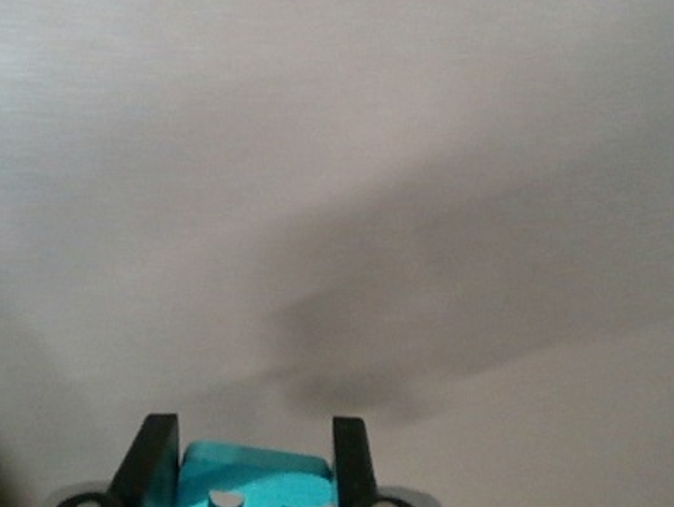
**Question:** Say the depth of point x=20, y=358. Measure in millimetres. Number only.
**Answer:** 198

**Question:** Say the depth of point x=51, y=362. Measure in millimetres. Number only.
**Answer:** 198

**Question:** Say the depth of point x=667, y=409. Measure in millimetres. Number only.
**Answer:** 202

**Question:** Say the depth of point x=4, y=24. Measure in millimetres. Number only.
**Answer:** 162

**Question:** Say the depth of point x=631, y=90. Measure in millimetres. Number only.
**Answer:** 168

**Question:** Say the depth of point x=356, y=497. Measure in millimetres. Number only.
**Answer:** 128

